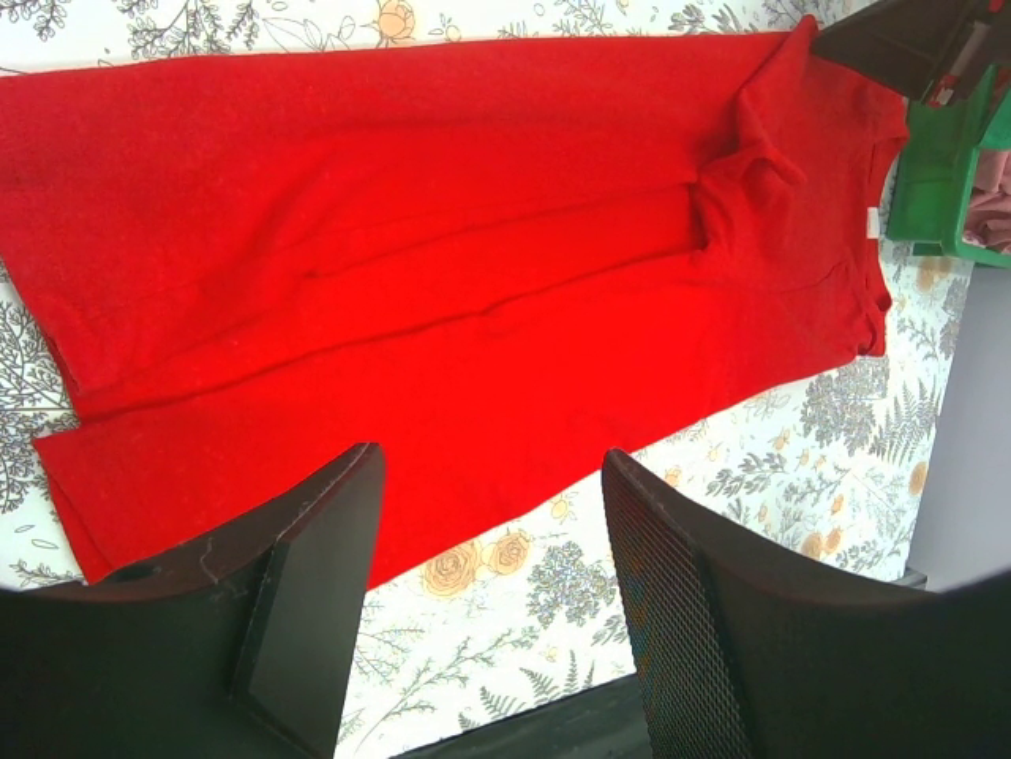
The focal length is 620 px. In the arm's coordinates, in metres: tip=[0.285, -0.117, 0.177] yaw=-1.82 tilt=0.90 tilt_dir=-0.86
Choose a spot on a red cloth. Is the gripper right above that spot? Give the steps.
Red cloth: pixel (499, 261)
Going straight down, the gripper lands at: (286, 373)
Offset right in the picture ≈ 0.114 m
Offset up in the picture ≈ 0.050 m
Picture right, in the arm's axes = (cos(yaw), sin(yaw)) = (cos(-1.82), sin(-1.82)) = (-0.247, -0.969)
Picture up, in the arm's axes = (-sin(yaw), cos(yaw)) = (0.969, -0.247)
Move = offset right × picture right + offset up × picture up = 0.114 × (-0.247, -0.969) + 0.050 × (0.969, -0.247) = (0.020, -0.123) m
Target = tip + move = (0.285, -0.117) + (0.020, -0.123) = (0.305, -0.240) m
Length of the move = √(0.020² + (-0.123)²) = 0.125 m
Lined up (within 0.02 m)? 0.125 ≥ 0.02, so no
